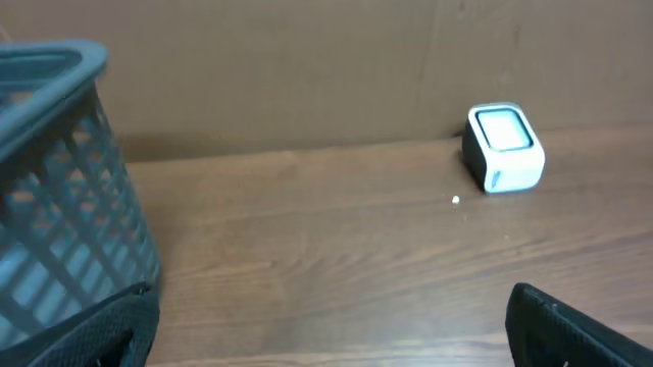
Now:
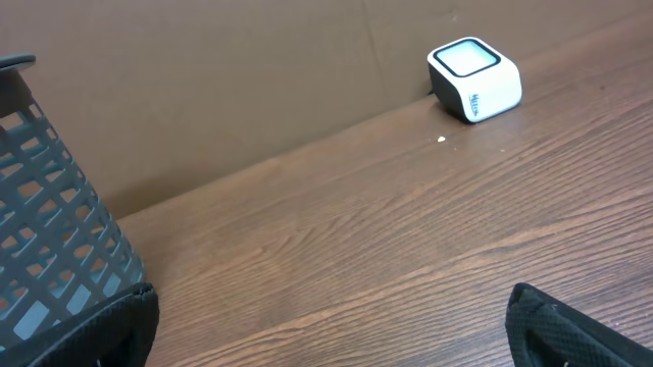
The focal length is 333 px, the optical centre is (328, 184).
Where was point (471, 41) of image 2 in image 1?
[513, 112]
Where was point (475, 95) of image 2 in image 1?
[500, 171]
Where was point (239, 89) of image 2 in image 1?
[278, 79]
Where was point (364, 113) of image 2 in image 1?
[389, 135]
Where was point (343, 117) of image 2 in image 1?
[368, 133]
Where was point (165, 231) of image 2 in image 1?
[172, 202]
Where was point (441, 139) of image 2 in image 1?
[455, 199]
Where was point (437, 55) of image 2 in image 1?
[478, 115]
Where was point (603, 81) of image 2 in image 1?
[609, 193]
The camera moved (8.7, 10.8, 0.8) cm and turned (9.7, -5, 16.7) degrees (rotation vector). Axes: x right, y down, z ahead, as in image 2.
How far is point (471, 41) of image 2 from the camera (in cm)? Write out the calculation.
Same point in image 1: (513, 112)
Lens distortion: small
Without the rotation = (513, 112) rotated by (-9.7, 5, -16.7) degrees = (524, 112)
Parallax in y = 112 - 41 = 71 px
Pixels from centre = 112 - 184 = -72 px
Depth = (focal length × move down - pixels from centre × move ahead) / parallax = (333 × 10.8 - (-72) × 0.8) / 71 = (3596.4 - (-57.6)) / 71 = 3654 / 71 = 51.5 cm
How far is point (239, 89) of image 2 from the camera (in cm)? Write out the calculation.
Same point in image 1: (278, 79)
Lens distortion: small
Without the rotation = (278, 79) rotated by (-9.7, 5, -16.7) degrees = (290, 152)
Parallax in y = 152 - 89 = 63 px
Pixels from centre = 152 - 184 = -32 px
Depth = (focal length × move down - pixels from centre × move ahead) / parallax = (333 × 10.8 - (-32) × 0.8) / 63 = (3596.4 - (-25.6)) / 63 = 3622 / 63 = 57.5 cm
